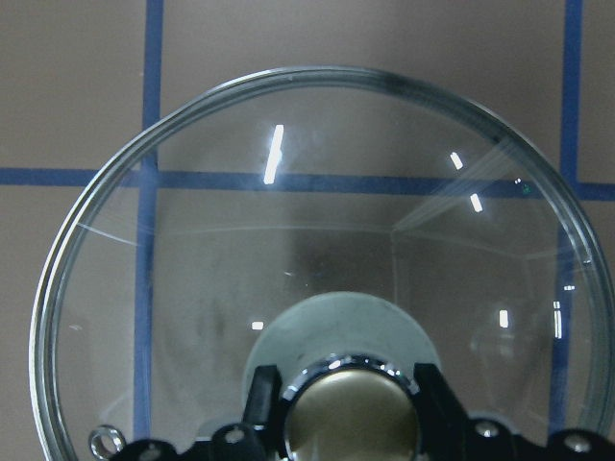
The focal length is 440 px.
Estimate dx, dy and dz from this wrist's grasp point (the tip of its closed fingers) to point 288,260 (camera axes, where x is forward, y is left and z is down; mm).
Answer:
(78, 24, -42)

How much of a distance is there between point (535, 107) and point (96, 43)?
0.237 meters

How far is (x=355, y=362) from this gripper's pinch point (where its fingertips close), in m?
0.033

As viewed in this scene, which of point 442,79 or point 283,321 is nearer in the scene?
point 283,321

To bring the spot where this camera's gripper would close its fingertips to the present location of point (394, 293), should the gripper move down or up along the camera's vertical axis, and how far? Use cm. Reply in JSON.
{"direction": "up", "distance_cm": 2.4}

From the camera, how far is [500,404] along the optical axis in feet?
0.791

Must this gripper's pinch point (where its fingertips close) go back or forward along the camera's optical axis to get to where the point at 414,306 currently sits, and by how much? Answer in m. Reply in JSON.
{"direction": "forward", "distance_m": 0.078}

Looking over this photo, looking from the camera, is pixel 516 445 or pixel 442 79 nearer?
pixel 516 445

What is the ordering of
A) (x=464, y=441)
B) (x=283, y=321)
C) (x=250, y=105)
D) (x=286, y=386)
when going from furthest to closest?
(x=250, y=105) → (x=283, y=321) → (x=286, y=386) → (x=464, y=441)

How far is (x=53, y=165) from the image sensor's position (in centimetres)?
24.0

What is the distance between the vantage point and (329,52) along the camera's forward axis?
0.236 metres

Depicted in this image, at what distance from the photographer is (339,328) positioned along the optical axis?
15.4 cm

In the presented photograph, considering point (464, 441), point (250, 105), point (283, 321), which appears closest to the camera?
point (464, 441)

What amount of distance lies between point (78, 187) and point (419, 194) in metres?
0.184

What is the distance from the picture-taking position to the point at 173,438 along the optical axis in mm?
241

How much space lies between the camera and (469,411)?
0.791 ft

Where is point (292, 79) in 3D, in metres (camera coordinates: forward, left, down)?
(0.206, 0.009, -0.070)

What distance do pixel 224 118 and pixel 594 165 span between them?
0.199 m

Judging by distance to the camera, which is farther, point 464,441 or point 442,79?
point 442,79

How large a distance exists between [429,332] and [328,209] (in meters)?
0.085

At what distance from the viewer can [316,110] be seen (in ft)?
0.771

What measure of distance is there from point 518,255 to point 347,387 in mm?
151

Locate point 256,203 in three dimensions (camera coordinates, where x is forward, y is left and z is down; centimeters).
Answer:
(23.7, 3.0, -1.4)

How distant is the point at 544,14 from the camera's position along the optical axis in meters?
0.235

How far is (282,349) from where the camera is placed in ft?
0.504

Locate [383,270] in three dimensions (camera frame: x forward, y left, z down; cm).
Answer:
(23.8, -3.9, 2.2)

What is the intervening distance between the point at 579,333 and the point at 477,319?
5.6cm
